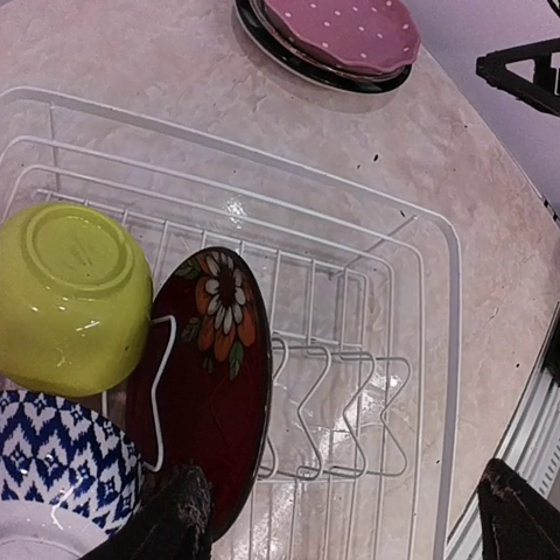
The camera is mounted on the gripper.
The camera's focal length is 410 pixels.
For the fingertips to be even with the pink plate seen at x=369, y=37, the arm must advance 405 millimetres.
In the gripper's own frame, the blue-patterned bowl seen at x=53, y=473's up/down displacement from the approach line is 40 millimetres down.
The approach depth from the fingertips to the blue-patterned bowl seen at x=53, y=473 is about 18 millimetres.
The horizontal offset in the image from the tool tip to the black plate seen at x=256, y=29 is 77 millimetres left.
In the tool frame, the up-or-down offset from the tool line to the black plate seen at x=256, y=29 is 152 millimetres up.
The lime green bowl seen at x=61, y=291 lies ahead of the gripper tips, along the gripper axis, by 74 millimetres.
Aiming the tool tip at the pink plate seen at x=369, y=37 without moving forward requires 34 millimetres right and 150 millimetres up.
